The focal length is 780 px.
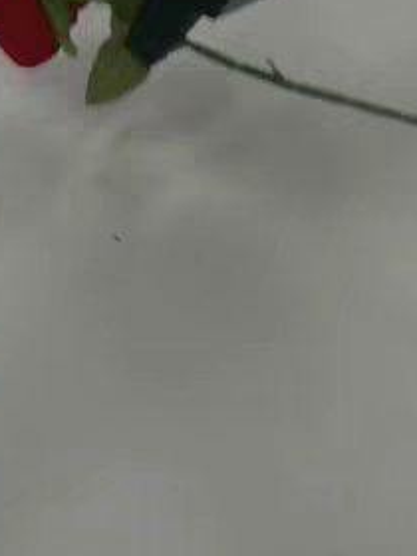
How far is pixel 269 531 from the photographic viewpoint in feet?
1.257

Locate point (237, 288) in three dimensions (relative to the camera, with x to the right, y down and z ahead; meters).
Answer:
(0.017, 0.007, 0.469)

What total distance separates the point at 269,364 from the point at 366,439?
68 mm

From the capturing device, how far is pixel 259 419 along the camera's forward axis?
420 mm

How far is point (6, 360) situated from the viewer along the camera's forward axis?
1.372 ft

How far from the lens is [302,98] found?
0.582 metres

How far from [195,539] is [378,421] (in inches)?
4.89

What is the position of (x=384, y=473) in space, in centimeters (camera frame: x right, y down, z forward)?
(9.4, 10.5, 41.1)

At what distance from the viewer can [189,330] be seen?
1.466ft

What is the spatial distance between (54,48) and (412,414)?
0.990 ft

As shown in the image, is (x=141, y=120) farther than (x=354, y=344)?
Yes

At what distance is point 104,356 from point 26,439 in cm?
6.3

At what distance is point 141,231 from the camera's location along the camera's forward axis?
48.4cm

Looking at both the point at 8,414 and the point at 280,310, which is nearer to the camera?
the point at 8,414

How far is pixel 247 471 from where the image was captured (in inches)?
15.75

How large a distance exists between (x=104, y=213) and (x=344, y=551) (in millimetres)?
245

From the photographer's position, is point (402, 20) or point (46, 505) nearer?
point (46, 505)

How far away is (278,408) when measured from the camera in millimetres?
425

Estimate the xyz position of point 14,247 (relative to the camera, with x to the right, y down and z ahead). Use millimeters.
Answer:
(-114, -18, 462)

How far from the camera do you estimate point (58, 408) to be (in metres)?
0.406

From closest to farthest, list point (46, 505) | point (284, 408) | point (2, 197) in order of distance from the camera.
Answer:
point (46, 505)
point (284, 408)
point (2, 197)

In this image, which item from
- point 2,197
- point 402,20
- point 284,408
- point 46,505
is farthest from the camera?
point 402,20

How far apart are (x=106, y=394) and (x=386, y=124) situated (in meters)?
0.305
